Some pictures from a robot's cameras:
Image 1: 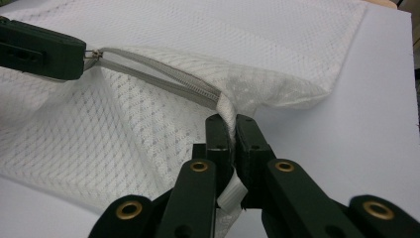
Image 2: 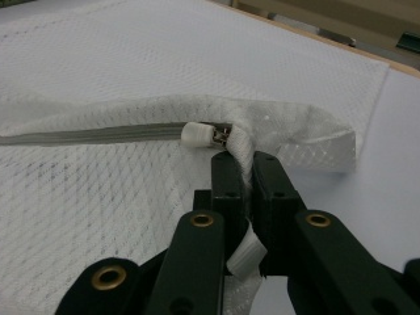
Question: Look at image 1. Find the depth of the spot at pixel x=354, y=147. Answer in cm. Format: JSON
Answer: {"value_cm": 18}

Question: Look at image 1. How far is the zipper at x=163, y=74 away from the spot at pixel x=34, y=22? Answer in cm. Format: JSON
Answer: {"value_cm": 26}

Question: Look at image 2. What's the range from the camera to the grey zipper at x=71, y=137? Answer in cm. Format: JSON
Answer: {"value_cm": 18}

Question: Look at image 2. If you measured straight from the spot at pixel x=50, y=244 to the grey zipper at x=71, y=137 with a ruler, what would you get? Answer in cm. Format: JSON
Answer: {"value_cm": 6}

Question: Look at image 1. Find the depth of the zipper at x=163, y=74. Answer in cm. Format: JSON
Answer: {"value_cm": 14}

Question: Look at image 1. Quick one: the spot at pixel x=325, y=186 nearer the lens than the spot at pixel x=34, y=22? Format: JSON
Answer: {"value": true}

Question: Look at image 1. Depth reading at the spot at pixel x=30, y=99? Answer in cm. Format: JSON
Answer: {"value_cm": 20}

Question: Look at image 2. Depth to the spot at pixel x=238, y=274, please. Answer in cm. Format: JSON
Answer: {"value_cm": 8}

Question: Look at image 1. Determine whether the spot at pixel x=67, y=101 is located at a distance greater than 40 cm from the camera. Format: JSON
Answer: {"value": false}

